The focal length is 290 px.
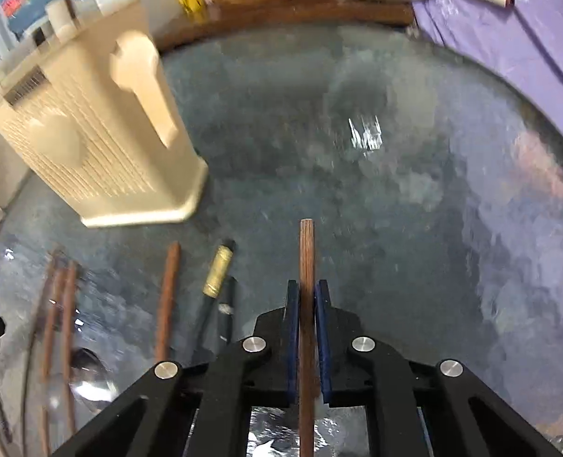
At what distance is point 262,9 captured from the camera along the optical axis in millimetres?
553

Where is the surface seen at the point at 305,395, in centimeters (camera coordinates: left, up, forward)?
(-0.9, -7.2, 10.8)

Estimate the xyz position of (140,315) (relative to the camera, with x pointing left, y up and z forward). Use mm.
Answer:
(99, -61, 177)

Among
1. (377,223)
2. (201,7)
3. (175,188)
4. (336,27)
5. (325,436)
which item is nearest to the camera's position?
(325,436)

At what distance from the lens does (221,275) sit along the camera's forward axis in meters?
0.179

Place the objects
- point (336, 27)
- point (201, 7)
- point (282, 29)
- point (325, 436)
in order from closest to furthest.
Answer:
point (325, 436) → point (336, 27) → point (282, 29) → point (201, 7)

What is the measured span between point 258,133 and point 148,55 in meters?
0.132

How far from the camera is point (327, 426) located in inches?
4.73

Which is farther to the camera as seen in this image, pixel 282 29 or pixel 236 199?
pixel 282 29

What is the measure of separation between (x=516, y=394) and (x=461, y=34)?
25.15 inches

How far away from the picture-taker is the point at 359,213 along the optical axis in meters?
0.187

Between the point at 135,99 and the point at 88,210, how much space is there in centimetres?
13.5

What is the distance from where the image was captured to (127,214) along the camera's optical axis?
22.2 centimetres

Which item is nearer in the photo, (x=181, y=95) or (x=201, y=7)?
(x=181, y=95)

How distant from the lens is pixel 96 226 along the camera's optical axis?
238 millimetres

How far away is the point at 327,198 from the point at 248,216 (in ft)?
0.188

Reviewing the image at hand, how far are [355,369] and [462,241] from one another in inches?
5.35

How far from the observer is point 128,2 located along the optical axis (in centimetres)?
10.9

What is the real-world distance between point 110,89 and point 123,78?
0.012 metres

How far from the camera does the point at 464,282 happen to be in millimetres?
144

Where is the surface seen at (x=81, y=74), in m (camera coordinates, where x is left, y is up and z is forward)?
(0.106, 0.077, 0.105)

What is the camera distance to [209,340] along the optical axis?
0.159 meters

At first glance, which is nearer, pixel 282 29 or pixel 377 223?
pixel 377 223
